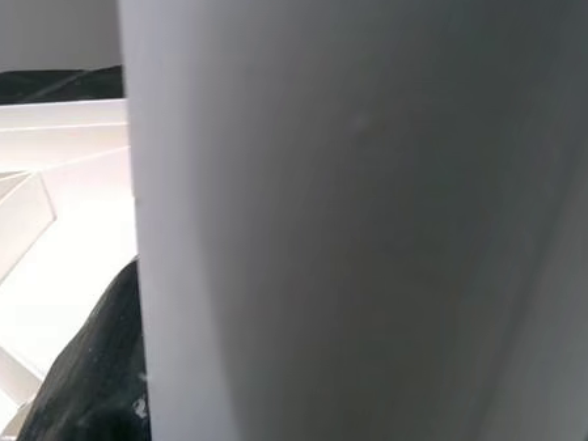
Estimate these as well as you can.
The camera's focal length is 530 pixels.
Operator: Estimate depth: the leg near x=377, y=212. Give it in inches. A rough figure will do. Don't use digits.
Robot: Two inches.
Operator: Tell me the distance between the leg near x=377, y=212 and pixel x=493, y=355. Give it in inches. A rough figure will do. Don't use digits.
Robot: One inch.
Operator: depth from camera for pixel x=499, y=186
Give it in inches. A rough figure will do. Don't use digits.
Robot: Two inches.
